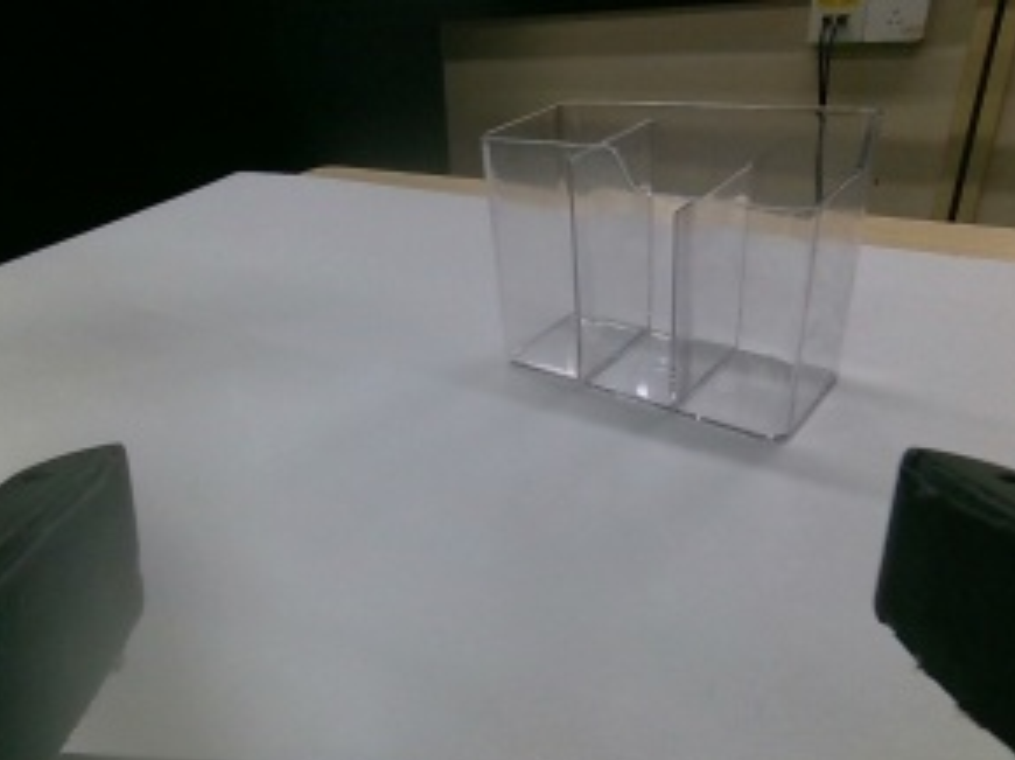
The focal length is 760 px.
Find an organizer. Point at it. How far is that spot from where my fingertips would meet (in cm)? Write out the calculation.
Where the fingertips would meet: at (496, 463), depth ≈ 11.2 cm
Organizer: at (677, 208), depth ≈ 25.1 cm
Forward = object depth - fingertip depth = 25.1 - 11.2 = 13.9 cm
Right of the fingertips ≈ 7.1 cm
Down from the fingertips ≈ -7.6 cm
Straight-line distance = √(forward² + right² + down²) = √(13.9² + 7.1² + (-7.6)²) = 17.4 cm
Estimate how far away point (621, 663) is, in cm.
20.2
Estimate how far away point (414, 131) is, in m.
1.40
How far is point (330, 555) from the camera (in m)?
0.25
